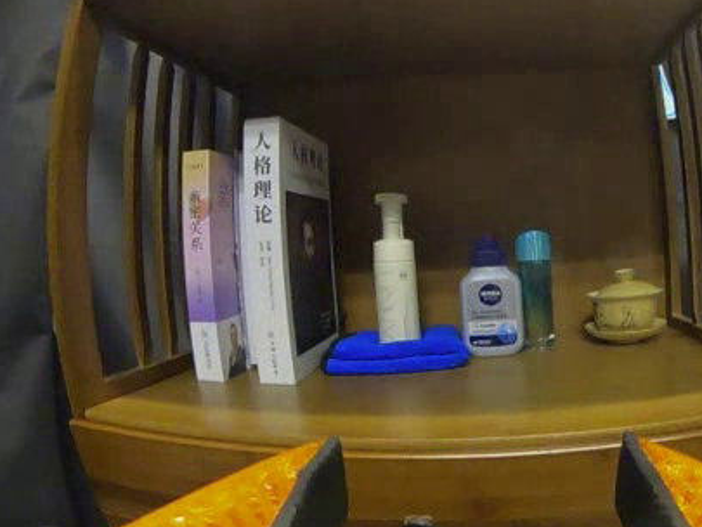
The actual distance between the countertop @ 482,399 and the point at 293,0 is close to 410mm.
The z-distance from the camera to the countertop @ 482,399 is 415mm.
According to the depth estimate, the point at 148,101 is 547mm from the camera.
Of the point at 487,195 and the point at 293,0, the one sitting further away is the point at 487,195.
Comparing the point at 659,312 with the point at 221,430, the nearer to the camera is the point at 221,430.
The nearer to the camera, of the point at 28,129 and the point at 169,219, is the point at 169,219.
